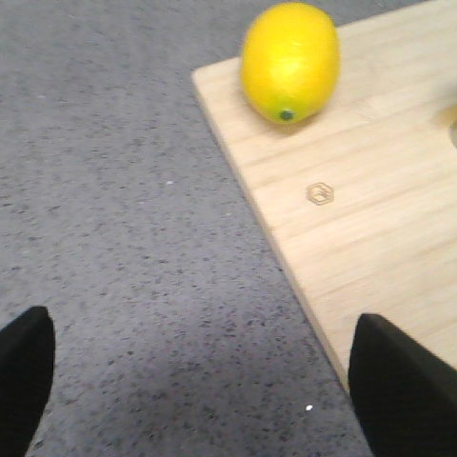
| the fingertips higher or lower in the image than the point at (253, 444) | Higher. |
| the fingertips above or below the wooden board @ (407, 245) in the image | Below. |
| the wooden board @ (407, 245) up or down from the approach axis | Down. |
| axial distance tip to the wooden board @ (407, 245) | 15.9 cm. |
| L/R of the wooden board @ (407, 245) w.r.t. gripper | Right. |
